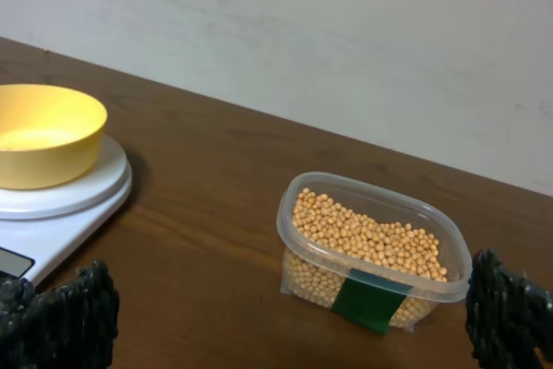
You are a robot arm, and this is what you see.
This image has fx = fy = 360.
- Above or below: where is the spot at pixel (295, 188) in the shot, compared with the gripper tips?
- above
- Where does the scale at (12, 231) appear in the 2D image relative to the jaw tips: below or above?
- above
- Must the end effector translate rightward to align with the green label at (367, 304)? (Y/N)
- Y
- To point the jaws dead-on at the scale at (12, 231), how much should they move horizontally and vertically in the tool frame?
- 20.7 cm left, then 8.2 cm down
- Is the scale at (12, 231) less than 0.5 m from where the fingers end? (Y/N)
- Y
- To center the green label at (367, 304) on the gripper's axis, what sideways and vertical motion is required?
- 6.3 cm right, then 13.8 cm down
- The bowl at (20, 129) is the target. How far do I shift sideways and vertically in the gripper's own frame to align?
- 25.1 cm left, then 3.1 cm down
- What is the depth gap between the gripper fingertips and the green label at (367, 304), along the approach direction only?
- roughly 13.7 cm
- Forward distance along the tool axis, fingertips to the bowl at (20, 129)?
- roughly 24.3 cm
